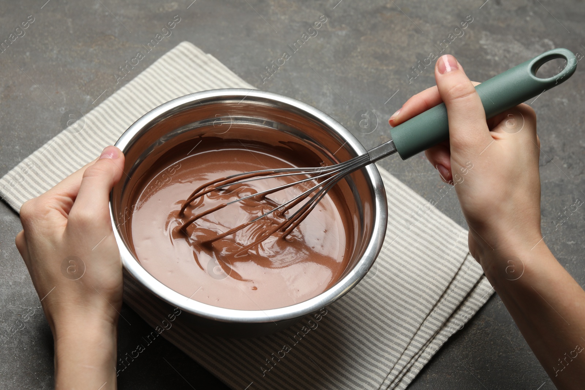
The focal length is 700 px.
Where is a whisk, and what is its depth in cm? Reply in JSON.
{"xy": [401, 142], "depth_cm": 43.7}
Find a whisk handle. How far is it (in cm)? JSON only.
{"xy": [490, 97], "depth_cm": 43.1}
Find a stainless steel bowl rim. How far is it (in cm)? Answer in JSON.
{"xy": [268, 313], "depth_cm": 39.9}
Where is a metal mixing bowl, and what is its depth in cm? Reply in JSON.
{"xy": [245, 126], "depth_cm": 49.9}
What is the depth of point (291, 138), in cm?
50.2
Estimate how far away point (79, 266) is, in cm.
41.6
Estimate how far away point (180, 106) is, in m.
0.465
